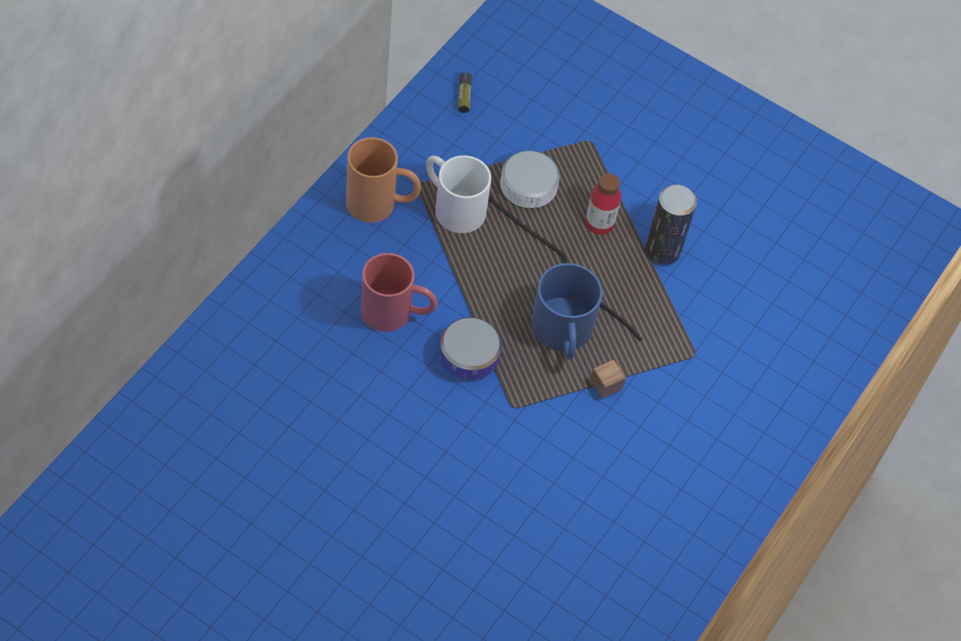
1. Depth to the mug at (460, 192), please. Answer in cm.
About 273 centimeters
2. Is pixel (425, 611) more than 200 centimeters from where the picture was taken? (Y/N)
Y
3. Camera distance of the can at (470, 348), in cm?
About 256 centimeters
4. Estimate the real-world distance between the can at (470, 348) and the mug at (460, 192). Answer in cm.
About 29 centimeters
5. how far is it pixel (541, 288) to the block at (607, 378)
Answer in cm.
About 16 centimeters
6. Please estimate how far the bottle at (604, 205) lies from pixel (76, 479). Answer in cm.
About 83 centimeters
